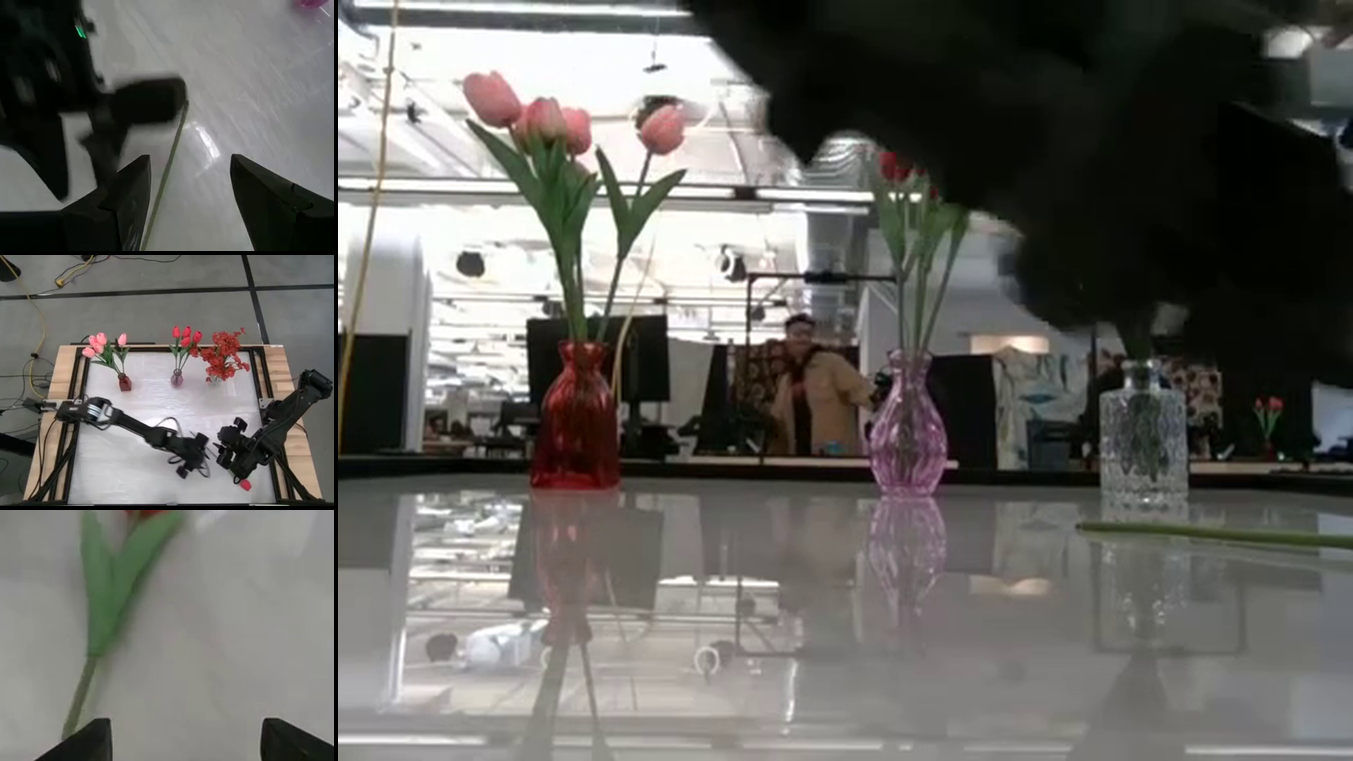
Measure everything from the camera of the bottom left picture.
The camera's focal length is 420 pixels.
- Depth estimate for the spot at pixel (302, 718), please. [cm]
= 15.7
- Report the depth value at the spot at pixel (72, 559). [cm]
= 24.3
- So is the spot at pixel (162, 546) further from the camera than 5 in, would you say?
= Yes
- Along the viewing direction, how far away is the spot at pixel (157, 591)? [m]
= 0.213
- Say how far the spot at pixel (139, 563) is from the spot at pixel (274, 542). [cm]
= 6.9
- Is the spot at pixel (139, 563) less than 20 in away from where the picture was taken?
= Yes
